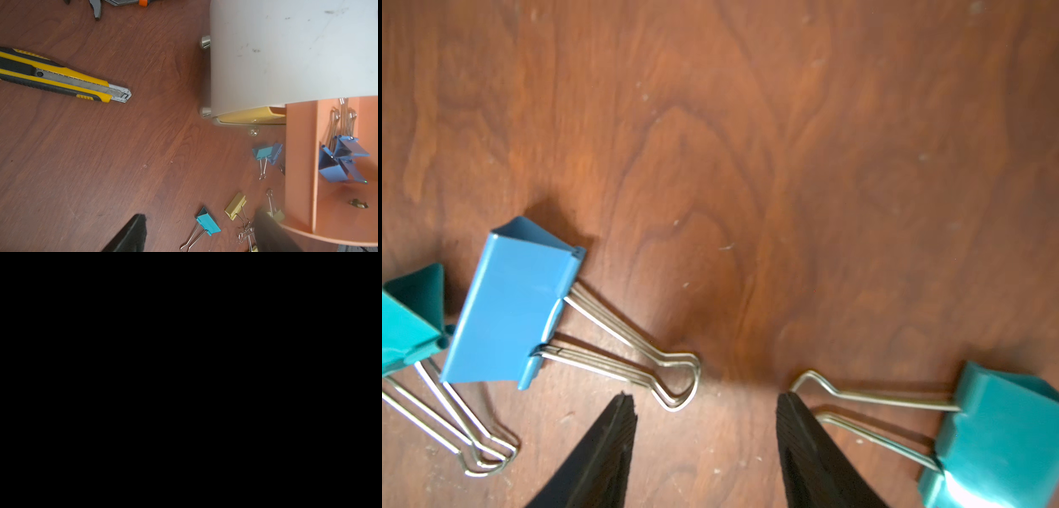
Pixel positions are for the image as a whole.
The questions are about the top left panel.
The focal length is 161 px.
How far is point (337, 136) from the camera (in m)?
0.200
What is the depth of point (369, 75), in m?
0.117
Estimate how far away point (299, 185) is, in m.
0.152
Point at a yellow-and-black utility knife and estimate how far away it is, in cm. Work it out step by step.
Pixel: (50, 77)
Edges: (48, 91), (55, 63)
Apparent size = √((55 - 48)² + (91 - 63)²) = 29 px
True size ≈ 3.3 cm
Depth = focal length · true size / apparent size = 161 · 3.3 / 29 = 18.3 cm
